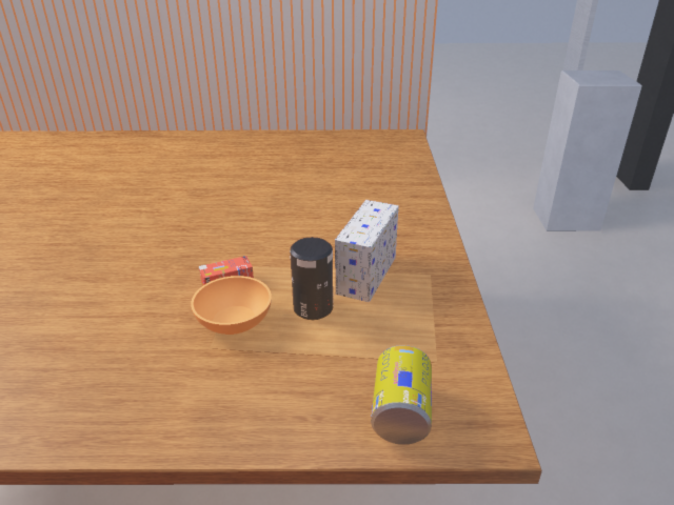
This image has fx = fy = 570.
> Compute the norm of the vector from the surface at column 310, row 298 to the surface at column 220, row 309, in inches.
6.2 inches
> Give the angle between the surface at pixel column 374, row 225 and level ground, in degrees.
0 degrees
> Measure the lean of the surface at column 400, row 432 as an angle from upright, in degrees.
0 degrees
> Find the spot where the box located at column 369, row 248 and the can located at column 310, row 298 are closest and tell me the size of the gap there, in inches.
0.8 inches
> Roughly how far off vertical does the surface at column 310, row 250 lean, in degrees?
90 degrees
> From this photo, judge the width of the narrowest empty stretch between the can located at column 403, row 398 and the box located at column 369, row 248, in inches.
7.0 inches
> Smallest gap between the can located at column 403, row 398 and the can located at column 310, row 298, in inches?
6.2 inches
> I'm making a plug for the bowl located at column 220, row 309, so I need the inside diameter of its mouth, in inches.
4.6 inches
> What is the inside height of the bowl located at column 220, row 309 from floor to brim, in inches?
1.6 inches
